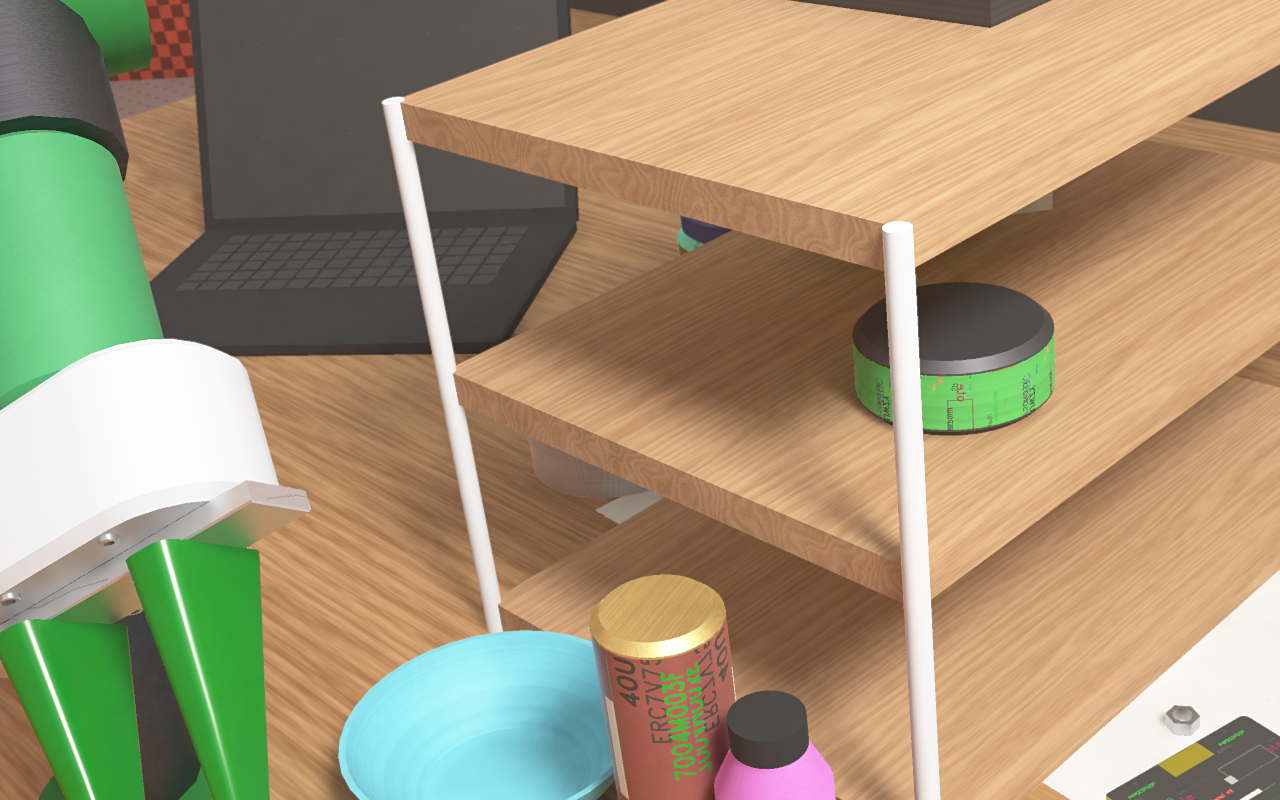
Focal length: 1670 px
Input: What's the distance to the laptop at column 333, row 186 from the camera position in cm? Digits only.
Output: 140.3
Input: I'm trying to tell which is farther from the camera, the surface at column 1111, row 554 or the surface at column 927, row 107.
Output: surface at column 1111, row 554
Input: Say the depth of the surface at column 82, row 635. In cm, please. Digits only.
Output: 41.7
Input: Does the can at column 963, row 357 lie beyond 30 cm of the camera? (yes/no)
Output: yes
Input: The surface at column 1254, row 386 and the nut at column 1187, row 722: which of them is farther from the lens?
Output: surface at column 1254, row 386
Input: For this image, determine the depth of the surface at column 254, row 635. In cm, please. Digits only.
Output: 40.3
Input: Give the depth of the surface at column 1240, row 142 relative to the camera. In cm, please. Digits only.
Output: 135.9
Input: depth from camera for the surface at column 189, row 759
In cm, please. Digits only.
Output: 73.6
